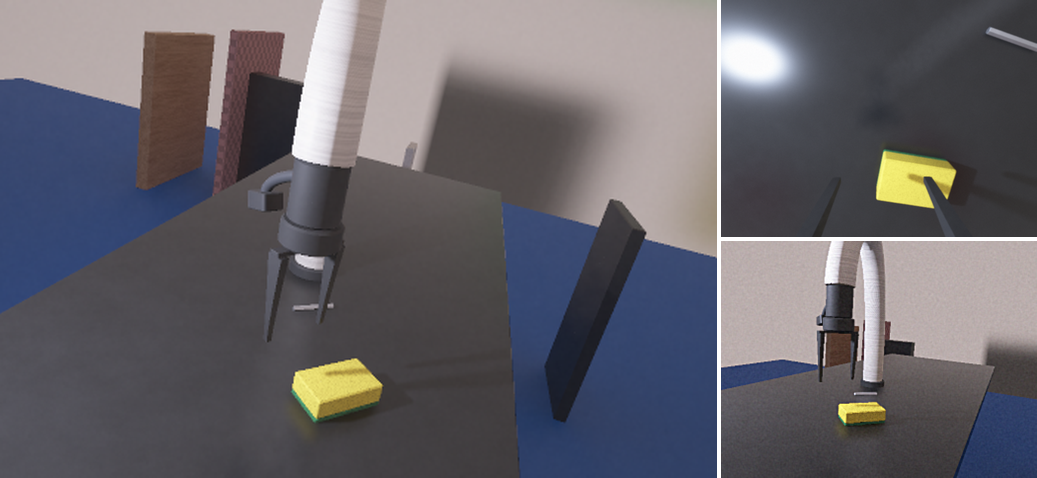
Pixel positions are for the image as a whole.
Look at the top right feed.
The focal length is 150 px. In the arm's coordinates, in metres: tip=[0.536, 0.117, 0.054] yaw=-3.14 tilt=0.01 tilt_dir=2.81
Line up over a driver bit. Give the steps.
Driver bit: pixel (1012, 38)
Going straight down, the gripper lands at: (880, 143)
Error right in the image ≈ 0.166 m
Error up in the image ≈ 0.139 m
Image right, in the arm's axes = (cos(yaw), sin(yaw)) = (cos(-3.14), sin(-3.14)) = (-1.000, -0.002)
Image up, in the arm's axes = (-sin(yaw), cos(yaw)) = (0.002, -1.000)
Move = error right · image right + error up · image up = 0.166 · (-1.000, -0.002) + 0.139 · (0.002, -1.000) = (-0.166, -0.139) m
Goal = tip + move = (0.536, 0.117) + (-0.166, -0.139) = (0.370, -0.022) m
Distance to move = √((-0.166)² + (-0.139)²) = 0.217 m
Lined up to begin with (within 0.02 m)? 0.217 ≥ 0.02, so no
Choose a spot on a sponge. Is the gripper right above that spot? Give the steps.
Sponge: pixel (909, 177)
Going straight down, the gripper lands at: (880, 143)
Error right in the image ≈ 0.038 m
Error up in the image ≈ -0.037 m
Image right, in the arm's axes = (cos(yaw), sin(yaw)) = (cos(-3.14), sin(-3.14)) = (-1.000, -0.002)
Image up, in the arm's axes = (-sin(yaw), cos(yaw)) = (0.002, -1.000)
Move = error right · image right + error up · image up = 0.038 · (-1.000, -0.002) + (-0.037) · (0.002, -1.000) = (-0.038, 0.037) m
Goal = tip + move = (0.536, 0.117) + (-0.038, 0.037) = (0.498, 0.154) m
Distance to move = √((-0.038)² + 0.037²) = 0.053 m
Lined up (within 0.02 m)? 0.053 ≥ 0.02, so no
